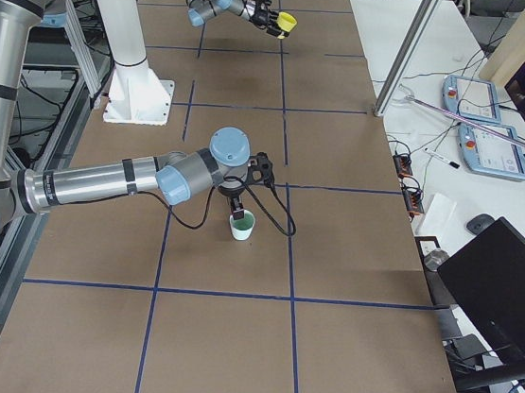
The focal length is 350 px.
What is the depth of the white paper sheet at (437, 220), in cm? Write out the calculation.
True span ≈ 8.5 cm
Opposite edges: (426, 214), (448, 225)
Span in the image = sqrt((448 - 426)^2 + (225 - 214)^2) = 25 px
Depth = focal length * true span / span in the image = 350 * 8.5 / 25 = 119.0 cm
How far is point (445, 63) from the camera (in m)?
1.820
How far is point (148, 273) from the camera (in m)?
1.052
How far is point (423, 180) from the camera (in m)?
1.370
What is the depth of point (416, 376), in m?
0.892
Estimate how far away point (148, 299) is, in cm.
100.8
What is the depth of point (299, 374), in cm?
89.5
